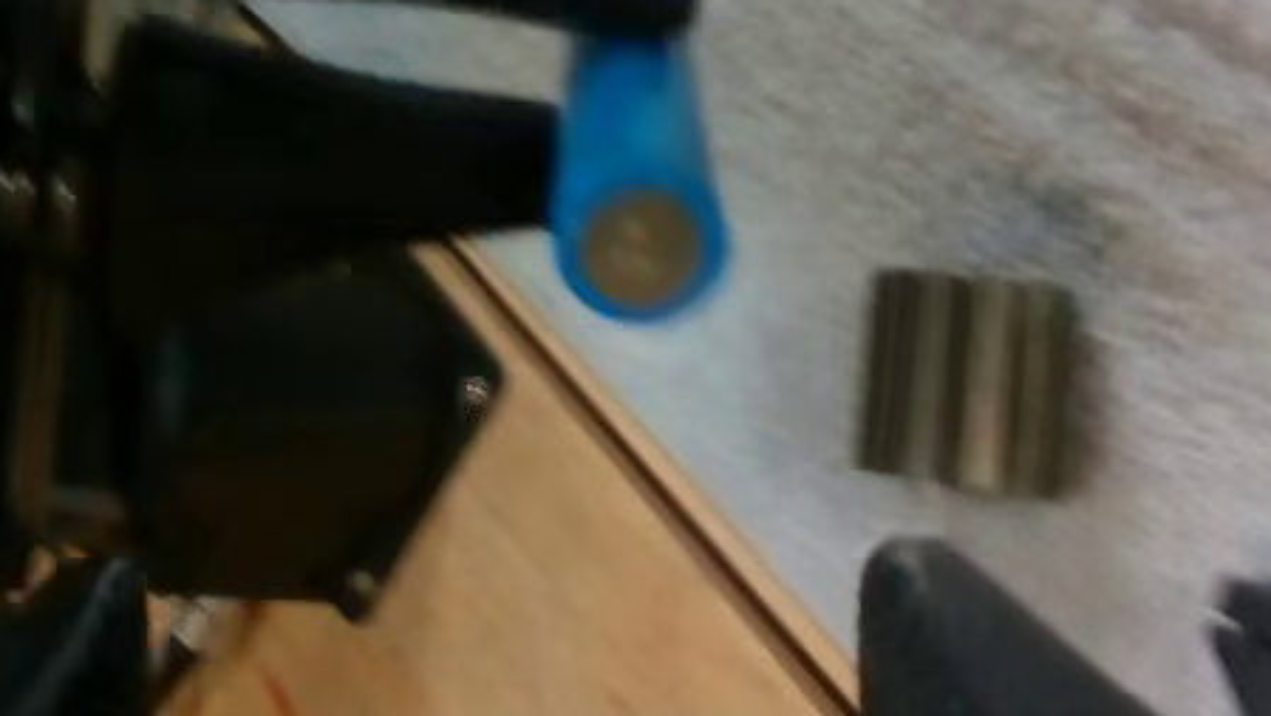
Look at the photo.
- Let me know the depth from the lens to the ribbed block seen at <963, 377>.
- Looks like 33.0 centimeters.
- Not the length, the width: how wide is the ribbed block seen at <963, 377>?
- Just about 4.3 centimeters.
